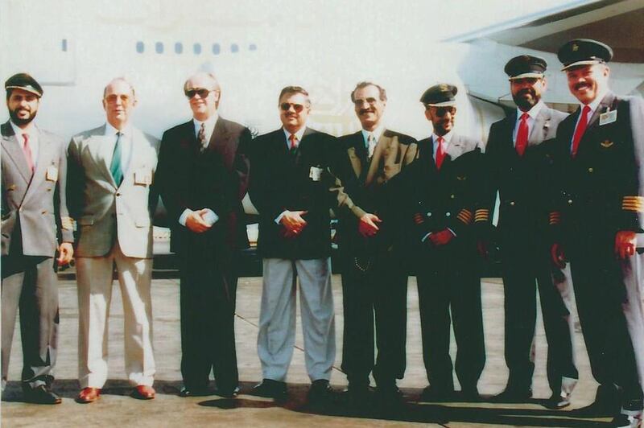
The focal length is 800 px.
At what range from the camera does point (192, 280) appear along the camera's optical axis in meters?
4.40

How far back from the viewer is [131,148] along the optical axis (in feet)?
14.3

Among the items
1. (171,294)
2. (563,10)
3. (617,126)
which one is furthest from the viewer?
(171,294)

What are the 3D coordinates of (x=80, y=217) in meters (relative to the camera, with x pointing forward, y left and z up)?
(4.33, 1.31, -0.02)

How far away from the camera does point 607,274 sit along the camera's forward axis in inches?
150

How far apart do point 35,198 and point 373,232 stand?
5.98 feet

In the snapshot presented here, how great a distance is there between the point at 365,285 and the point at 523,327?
871 millimetres

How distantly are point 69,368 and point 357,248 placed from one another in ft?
7.14

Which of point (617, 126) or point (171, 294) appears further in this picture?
point (171, 294)

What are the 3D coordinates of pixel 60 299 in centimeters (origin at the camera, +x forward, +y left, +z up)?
(860, 281, -92)

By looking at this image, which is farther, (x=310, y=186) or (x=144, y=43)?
(x=144, y=43)

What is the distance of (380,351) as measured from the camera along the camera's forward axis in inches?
171

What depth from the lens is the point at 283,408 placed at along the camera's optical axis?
4109 mm

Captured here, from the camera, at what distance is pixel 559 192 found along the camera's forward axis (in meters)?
4.13

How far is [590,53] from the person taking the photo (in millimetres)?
3975

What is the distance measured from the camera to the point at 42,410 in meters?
4.05

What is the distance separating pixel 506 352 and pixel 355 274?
3.02 feet

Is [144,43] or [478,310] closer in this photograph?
[478,310]

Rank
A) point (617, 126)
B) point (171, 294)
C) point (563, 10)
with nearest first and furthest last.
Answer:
point (617, 126), point (563, 10), point (171, 294)

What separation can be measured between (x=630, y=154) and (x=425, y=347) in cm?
148

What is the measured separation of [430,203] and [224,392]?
152cm

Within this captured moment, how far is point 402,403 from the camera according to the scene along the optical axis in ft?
13.8

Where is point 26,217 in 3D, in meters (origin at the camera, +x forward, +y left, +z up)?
(4.23, 1.56, -0.02)
